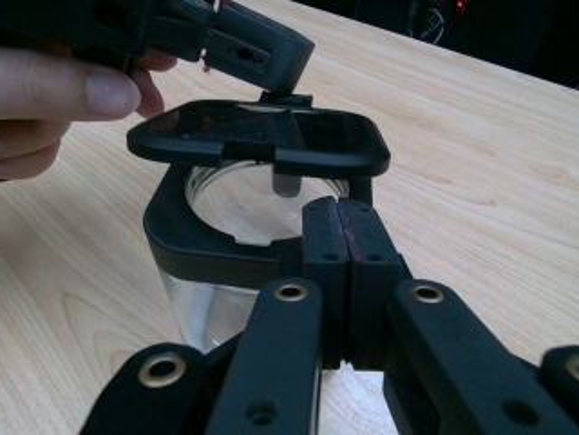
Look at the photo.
### Which has the larger distance to the camera, the surface at (x=565, y=96) or the surface at (x=268, y=131)?
1. the surface at (x=565, y=96)
2. the surface at (x=268, y=131)
1

### From the camera's point of view, is the black collar located at (x=192, y=238) or the surface at (x=509, y=160) farther away?
1. the surface at (x=509, y=160)
2. the black collar located at (x=192, y=238)
1

### In the actual world, the black collar located at (x=192, y=238) is how far from the surface at (x=476, y=203)?
1. 6.1 cm
2. 20.7 cm
3. 11.3 cm
2

### 49 cm — is the surface at (x=447, y=107) closer than that to the camera?
1. No
2. Yes
2

